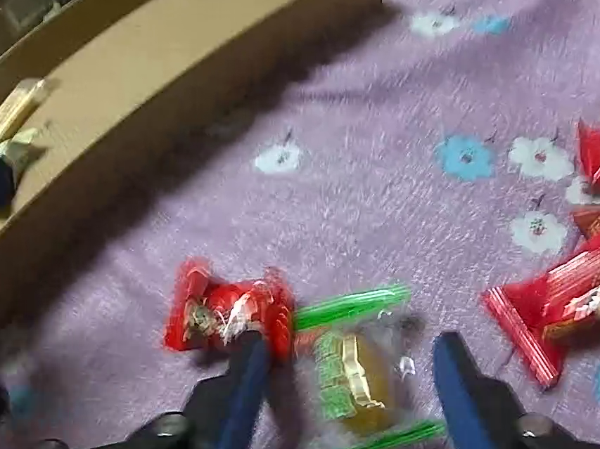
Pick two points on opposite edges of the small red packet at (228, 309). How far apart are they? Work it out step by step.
Physical size ≈ 4.0 cm
Edges: (171, 304), (295, 315)
Size in the image = sqrt((295 - 171)^2 + (315 - 304)^2) = 124 px
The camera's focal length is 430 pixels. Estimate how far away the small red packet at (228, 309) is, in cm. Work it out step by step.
Depth = focal length * physical size / size in the image = 430 * 4.0 / 124 = 13.9 cm
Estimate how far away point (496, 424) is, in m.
0.076
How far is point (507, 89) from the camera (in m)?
0.180
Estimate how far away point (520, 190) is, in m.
0.151
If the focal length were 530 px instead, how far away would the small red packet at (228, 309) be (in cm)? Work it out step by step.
Depth = focal length * physical size / size in the image = 530 * 4.0 / 124 = 17.1 cm
